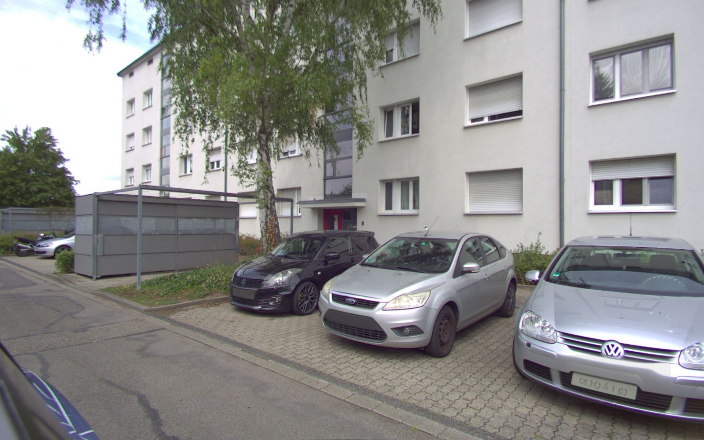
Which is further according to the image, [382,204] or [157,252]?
[382,204]

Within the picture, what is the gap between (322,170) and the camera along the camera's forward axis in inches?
625

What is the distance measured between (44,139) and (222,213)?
21087 millimetres

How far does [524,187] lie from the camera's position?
10615 mm

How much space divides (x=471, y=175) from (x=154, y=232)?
10.1 metres

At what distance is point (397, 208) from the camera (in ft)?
44.9

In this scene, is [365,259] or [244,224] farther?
[244,224]

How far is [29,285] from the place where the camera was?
958cm

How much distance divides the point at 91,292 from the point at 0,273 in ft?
22.7

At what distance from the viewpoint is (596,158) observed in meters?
9.56

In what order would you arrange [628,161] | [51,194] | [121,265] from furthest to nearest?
[51,194]
[121,265]
[628,161]

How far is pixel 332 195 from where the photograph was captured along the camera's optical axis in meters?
16.8

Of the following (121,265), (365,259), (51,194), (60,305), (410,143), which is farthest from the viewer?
(51,194)

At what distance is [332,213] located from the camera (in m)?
16.0

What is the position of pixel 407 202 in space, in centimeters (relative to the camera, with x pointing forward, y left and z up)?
(1378, -230, 59)

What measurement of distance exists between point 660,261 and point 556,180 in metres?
6.30

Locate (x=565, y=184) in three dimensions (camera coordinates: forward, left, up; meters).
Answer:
(9.94, -5.94, 0.91)

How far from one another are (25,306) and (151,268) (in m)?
4.18

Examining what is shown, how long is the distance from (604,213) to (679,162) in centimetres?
186

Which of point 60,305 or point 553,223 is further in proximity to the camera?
point 553,223

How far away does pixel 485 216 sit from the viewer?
37.2ft

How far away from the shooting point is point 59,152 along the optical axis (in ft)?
84.2

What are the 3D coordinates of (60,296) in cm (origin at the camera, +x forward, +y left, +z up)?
(812, 635, -166)
